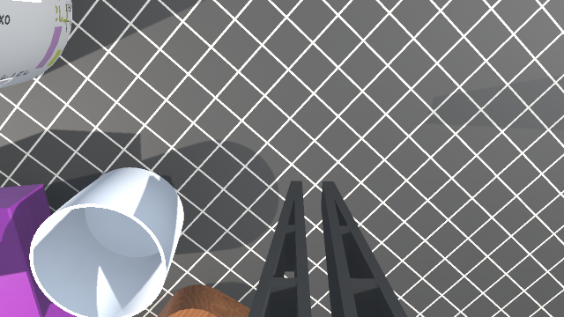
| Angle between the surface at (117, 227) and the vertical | 90° |
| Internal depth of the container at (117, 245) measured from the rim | 2 inches |
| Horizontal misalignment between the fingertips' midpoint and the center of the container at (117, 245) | 4 inches |
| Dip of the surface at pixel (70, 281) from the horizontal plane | 88° |
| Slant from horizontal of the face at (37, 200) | 90° |
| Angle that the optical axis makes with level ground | 72° |
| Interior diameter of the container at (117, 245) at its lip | 2 inches |
